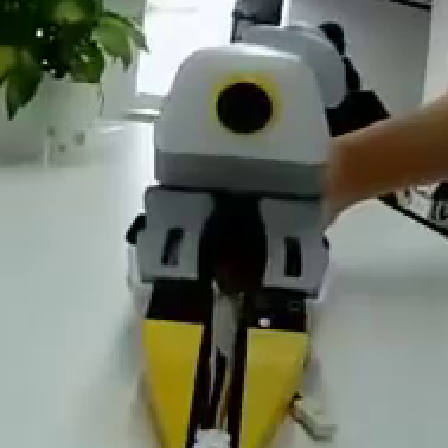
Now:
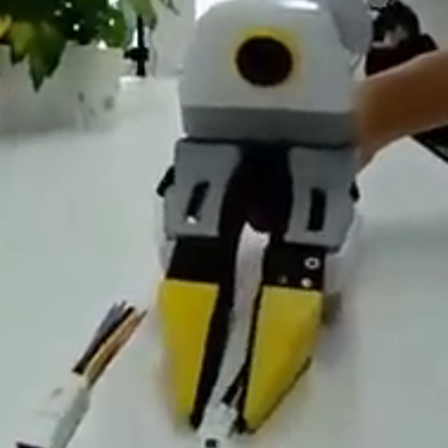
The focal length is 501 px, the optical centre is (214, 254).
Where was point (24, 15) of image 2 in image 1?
[7, 40]
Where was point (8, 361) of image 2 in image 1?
[49, 398]
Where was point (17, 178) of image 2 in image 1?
out of view
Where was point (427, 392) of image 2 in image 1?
out of view
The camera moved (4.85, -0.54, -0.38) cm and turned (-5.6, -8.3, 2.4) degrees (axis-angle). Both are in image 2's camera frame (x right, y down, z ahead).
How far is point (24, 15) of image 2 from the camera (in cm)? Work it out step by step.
Match in image 1: (7, 40)
Lens distortion: too large to triangulate
Depth by eye ≈ 57.1 cm
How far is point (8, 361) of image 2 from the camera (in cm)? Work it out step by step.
Match in image 1: (49, 398)
Lens distortion: too large to triangulate
Depth by eye ≈ 18.0 cm
